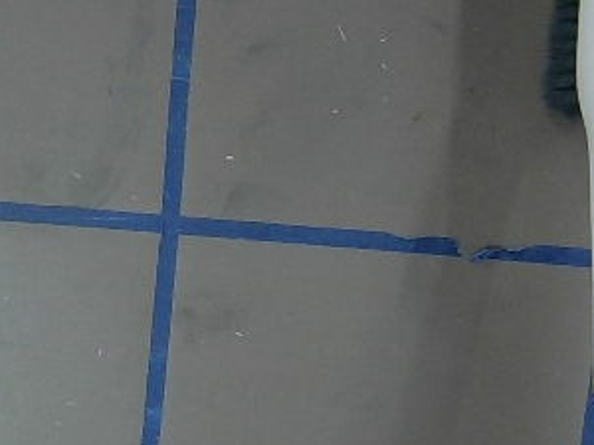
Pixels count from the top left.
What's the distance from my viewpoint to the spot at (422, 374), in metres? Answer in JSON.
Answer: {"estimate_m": 0.507}
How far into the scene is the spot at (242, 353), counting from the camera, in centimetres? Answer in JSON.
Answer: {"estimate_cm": 49.3}
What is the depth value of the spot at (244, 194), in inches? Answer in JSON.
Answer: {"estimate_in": 18.9}
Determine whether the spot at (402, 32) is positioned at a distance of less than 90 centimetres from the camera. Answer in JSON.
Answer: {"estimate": true}
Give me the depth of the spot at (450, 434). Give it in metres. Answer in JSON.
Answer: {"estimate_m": 0.514}
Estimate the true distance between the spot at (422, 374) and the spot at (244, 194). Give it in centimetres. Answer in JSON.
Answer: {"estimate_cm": 13.6}
